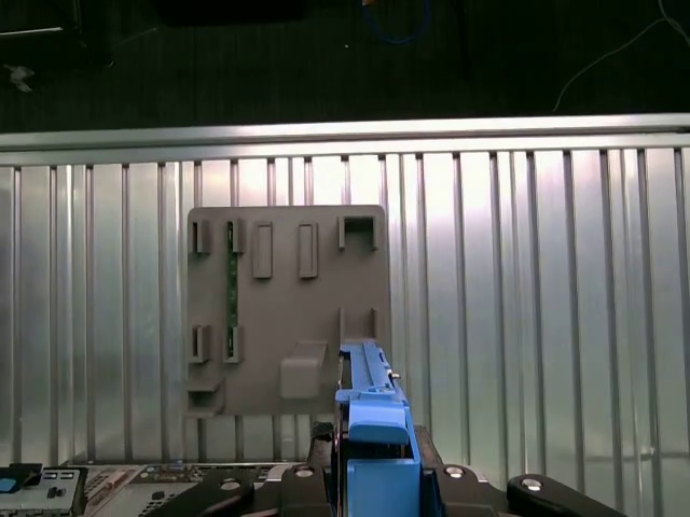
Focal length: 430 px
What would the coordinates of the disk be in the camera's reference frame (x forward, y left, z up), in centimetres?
(12.0, -0.8, -4.6)
